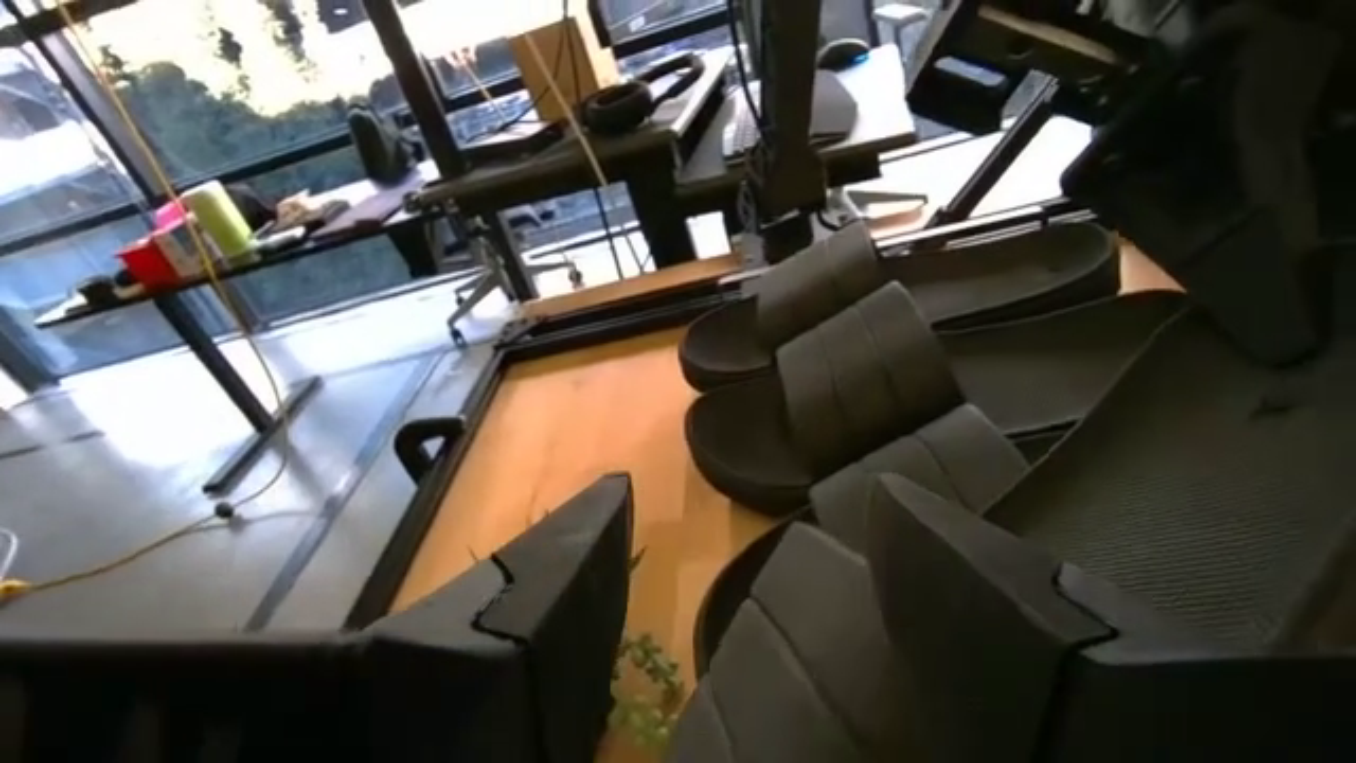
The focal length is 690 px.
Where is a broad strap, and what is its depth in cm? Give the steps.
Pixel: (831, 274)
Opposite edges: (757, 317), (874, 249)
Apparent size = √((874 − 757)² + (317 − 249)²) = 135 px
Physical size ≈ 6.9 cm
Depth = focal length × physical size / apparent size = 690 × 6.9 / 135 = 35.3 cm
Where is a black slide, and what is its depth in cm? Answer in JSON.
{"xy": [1028, 274], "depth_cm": 37.2}
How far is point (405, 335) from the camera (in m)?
3.594
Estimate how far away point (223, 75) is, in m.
3.301
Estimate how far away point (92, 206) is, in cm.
375.9
